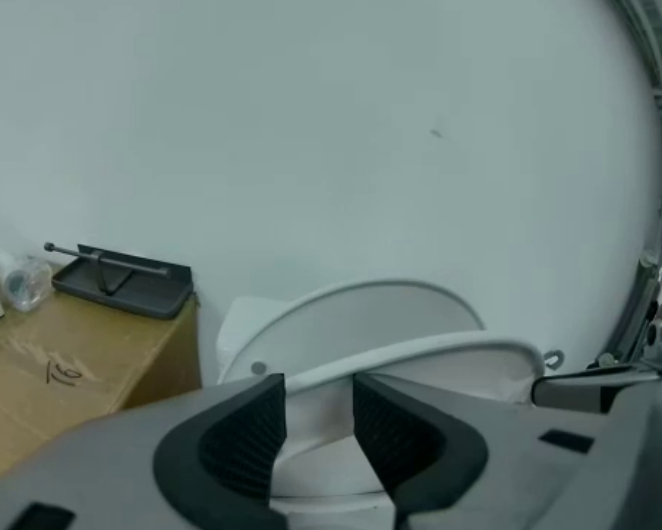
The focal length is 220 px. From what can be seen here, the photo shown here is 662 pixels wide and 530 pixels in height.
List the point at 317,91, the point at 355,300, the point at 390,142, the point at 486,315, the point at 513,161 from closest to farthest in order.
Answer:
the point at 355,300
the point at 317,91
the point at 390,142
the point at 513,161
the point at 486,315

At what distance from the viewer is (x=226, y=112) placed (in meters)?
0.296

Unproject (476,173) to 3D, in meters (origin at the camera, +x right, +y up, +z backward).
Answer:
(0.304, 0.190, -0.399)

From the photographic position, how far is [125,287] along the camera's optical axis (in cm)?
31.2

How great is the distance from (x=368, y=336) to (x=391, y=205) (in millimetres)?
270

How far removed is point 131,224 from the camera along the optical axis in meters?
0.320

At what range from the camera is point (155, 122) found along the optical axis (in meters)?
0.275

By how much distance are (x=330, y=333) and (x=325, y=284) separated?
0.225m

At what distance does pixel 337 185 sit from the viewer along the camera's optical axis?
1.203 feet

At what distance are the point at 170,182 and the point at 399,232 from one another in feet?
1.386

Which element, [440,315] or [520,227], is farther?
[520,227]

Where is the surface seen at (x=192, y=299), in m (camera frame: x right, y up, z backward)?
(-0.259, -0.065, -0.369)

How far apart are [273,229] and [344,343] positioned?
0.246m

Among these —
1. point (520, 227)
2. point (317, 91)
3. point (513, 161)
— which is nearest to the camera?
point (317, 91)

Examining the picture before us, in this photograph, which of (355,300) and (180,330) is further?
(180,330)

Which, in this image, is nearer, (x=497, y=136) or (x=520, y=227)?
(x=497, y=136)

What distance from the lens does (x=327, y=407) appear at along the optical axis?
115 mm

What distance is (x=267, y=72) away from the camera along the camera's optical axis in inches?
11.22

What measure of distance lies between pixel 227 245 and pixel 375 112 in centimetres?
34.8

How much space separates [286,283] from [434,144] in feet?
1.261

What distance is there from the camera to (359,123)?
33.8 centimetres

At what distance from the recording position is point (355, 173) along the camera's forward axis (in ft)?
1.198

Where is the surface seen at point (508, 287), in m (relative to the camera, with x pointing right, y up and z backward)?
(0.484, -0.060, -0.515)
